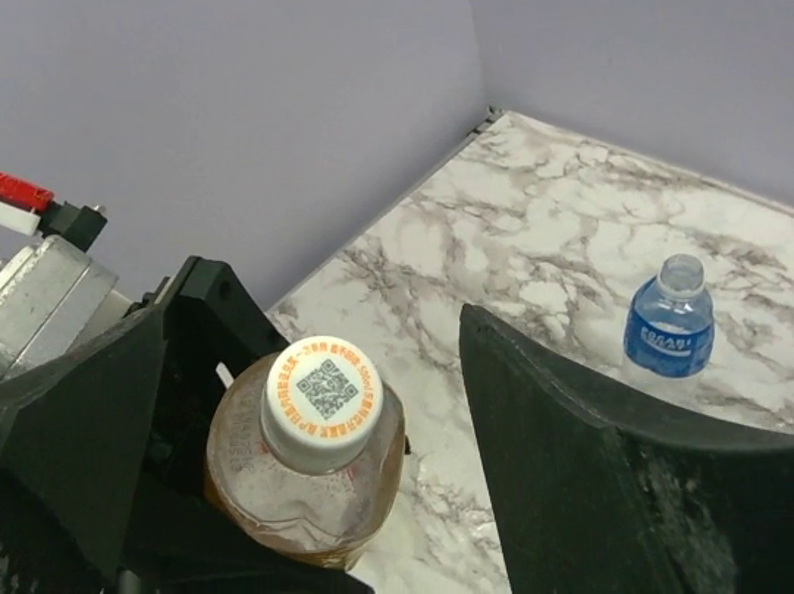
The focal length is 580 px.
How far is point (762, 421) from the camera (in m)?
0.52
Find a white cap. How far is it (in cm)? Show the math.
Pixel: (322, 395)
Edges: (289, 465), (350, 343)
Size in pixels = sqrt((350 - 289)^2 + (465 - 343)^2) = 136 px
True size: about 3.4 cm
Depth = focal length * true size / size in pixels = 580 * 3.4 / 136 = 14.5 cm
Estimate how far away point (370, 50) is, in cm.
75.6
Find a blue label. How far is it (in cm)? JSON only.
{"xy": [671, 355], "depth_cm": 45.4}
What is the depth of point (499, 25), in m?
0.82
